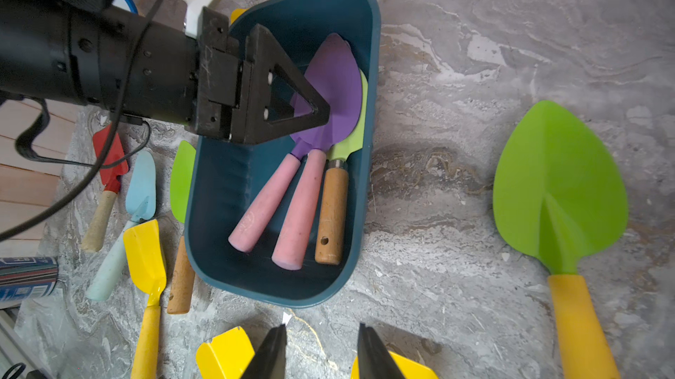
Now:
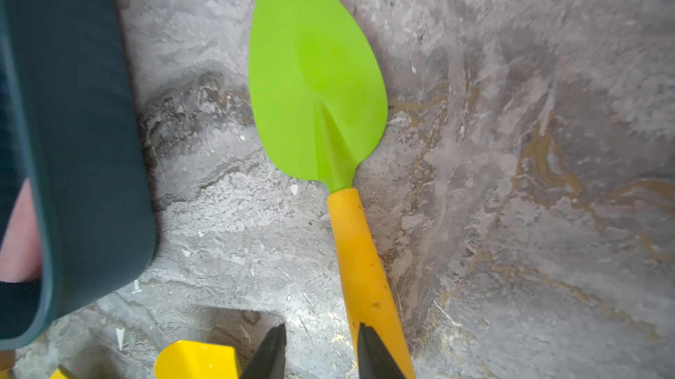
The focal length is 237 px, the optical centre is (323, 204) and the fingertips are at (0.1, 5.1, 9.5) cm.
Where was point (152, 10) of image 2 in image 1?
[403, 92]
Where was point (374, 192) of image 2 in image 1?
[589, 283]
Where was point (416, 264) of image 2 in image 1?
[625, 356]
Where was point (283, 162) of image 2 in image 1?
[508, 234]
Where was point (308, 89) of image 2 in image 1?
[547, 188]
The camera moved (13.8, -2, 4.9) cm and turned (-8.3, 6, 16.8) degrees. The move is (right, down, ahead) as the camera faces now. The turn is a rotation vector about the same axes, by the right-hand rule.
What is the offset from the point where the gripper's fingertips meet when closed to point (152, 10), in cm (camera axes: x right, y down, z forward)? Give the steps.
In image 1: (403, 92)
Lens distortion: small
Corrected for the turn = (403, 92) rotated by (8.3, -6, -16.8) degrees = (340, 34)
Parallax in x = 340 − 152 = 188 px
Pixels from centre = 340 − 323 = 17 px
Depth = (focal length × move right − pixels from centre × move ahead) ÷ parallax = (237 × 13.8 − 17 × 4.9) ÷ 188 = (3270.6 − 83.3) ÷ 188 = 3187.3 ÷ 188 = 17.0 cm
Right of the camera ≈ -12.3 cm
Down from the camera ≈ -13.0 cm
Offset = (right, down, depth) − fingertips = (-12.3, -13.0, 17.0) − (0.1, 5.1, 9.5) = (-12.4, -18.1, 7.5) cm
Would closing now pinch that exact spot? no
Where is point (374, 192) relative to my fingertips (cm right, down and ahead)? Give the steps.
In image 1: (589, 283)
Lens distortion: small
Corrected for the turn = (589, 283) rotated by (8.3, -6, -16.8) degrees = (541, 174)
Parallax in x = 541 − 374 = 167 px
Pixels from centre = 541 − 323 = 218 px
Depth = (focal length × move right − pixels from centre × move ahead) ÷ parallax = (237 × 13.8 − 218 × 4.9) ÷ 167 = (3270.6 − 1068.2) ÷ 167 = 2202.4 ÷ 167 = 13.2 cm
Right of the camera = (x − centre x) × depth ÷ focal length = (374 − 323) × 13.2 ÷ 237 = 2.8 cm
Down from the camera = (y − centre y) × depth ÷ focal length = (192 − 204) × 13.2 ÷ 237 = -0.7 cm
Offset = (right, down, depth) − fingertips = (2.8, -0.7, 13.2) − (0.1, 5.1, 9.5) = (2.7, -5.8, 3.7) cm
Would closing now pinch that exact spot? no
